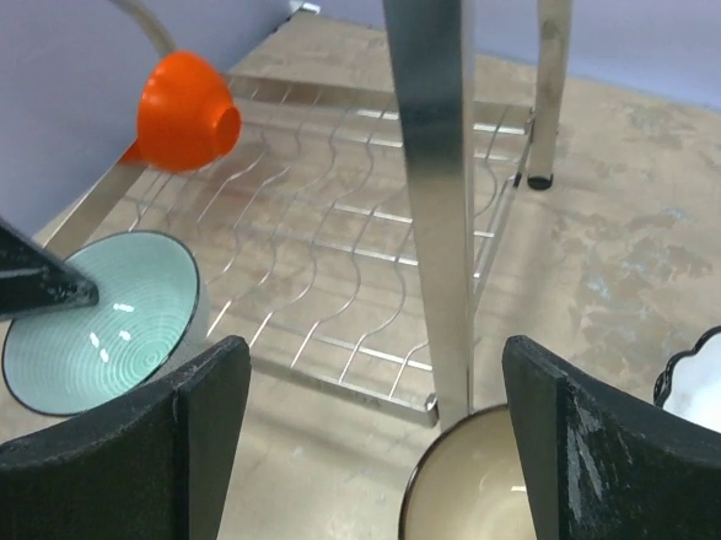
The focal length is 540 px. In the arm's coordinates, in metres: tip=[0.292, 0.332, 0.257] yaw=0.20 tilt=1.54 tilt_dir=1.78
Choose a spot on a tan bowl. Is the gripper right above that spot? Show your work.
Tan bowl: at (468, 530)
Spot straight below the gripper: (435, 496)
Offset right in the picture ≈ 0.014 m
Offset up in the picture ≈ -0.012 m
Picture right, in the arm's axes = (cos(yaw), sin(yaw)) = (cos(0.20), sin(0.20)) = (0.980, 0.199)
Picture up, in the arm's axes = (-sin(yaw), cos(yaw)) = (-0.199, 0.980)
Move = offset right × picture right + offset up × picture up = 0.014 × (0.980, 0.199) + (-0.012) × (-0.199, 0.980) = (0.016, -0.009) m
Target = tip + move = (0.292, 0.332) + (0.016, -0.009) = (0.308, 0.323) m
Distance to move = √(0.016² + (-0.009)²) = 0.018 m
Lined up (within 0.02 m)? 0.018 < 0.02, so yes
